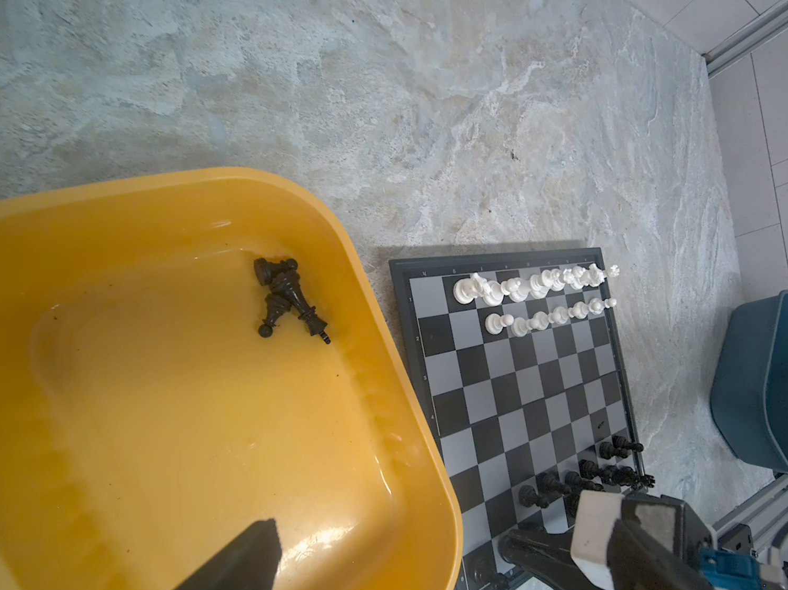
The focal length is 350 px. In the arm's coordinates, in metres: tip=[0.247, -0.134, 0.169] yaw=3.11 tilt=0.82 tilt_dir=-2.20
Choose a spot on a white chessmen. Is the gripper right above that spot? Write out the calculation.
White chessmen: pixel (518, 291)
Where the gripper would land: (312, 461)
Error right in the image ≈ 0.151 m
Error up in the image ≈ 0.121 m
Image right, in the arm's axes = (cos(yaw), sin(yaw)) = (cos(3.11), sin(3.11)) = (-1.000, 0.032)
Image up, in the arm's axes = (-sin(yaw), cos(yaw)) = (-0.032, -1.000)
Move = error right × image right + error up × image up = 0.151 × (-1.000, 0.032) + 0.121 × (-0.032, -1.000) = (-0.155, -0.116) m
Goal = tip + move = (0.247, -0.134) + (-0.155, -0.116) = (0.092, -0.250) m
Distance to move = √((-0.155)² + (-0.116)²) = 0.194 m
Lined up (within 0.02 m)? 0.194 ≥ 0.02, so no
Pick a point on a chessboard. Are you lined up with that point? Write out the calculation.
Chessboard: pixel (525, 383)
Where the gripper would land: (312, 461)
Error right in the image ≈ 0.169 m
Error up in the image ≈ 0.049 m
Image right, in the arm's axes = (cos(yaw), sin(yaw)) = (cos(3.11), sin(3.11)) = (-1.000, 0.032)
Image up, in the arm's axes = (-sin(yaw), cos(yaw)) = (-0.032, -1.000)
Move = error right × image right + error up × image up = 0.169 × (-1.000, 0.032) + 0.049 × (-0.032, -1.000) = (-0.171, -0.044) m
Goal = tip + move = (0.247, -0.134) + (-0.171, -0.044) = (0.076, -0.178) m
Distance to move = √((-0.171)² + (-0.044)²) = 0.177 m
Lined up (within 0.02 m)? 0.177 ≥ 0.02, so no
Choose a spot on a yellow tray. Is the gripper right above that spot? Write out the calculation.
Yellow tray: pixel (175, 416)
Where the gripper would land: (312, 461)
Error right in the image ≈ -0.074 m
Error up in the image ≈ 0.028 m
Image right, in the arm's axes = (cos(yaw), sin(yaw)) = (cos(3.11), sin(3.11)) = (-1.000, 0.032)
Image up, in the arm's axes = (-sin(yaw), cos(yaw)) = (-0.032, -1.000)
Move = error right × image right + error up × image up = -0.074 × (-1.000, 0.032) + 0.028 × (-0.032, -1.000) = (0.073, -0.030) m
Goal = tip + move = (0.247, -0.134) + (0.073, -0.030) = (0.320, -0.164) m
Distance to move = √(0.073² + (-0.030)²) = 0.079 m
Lined up (within 0.02 m)? 0.079 ≥ 0.02, so no
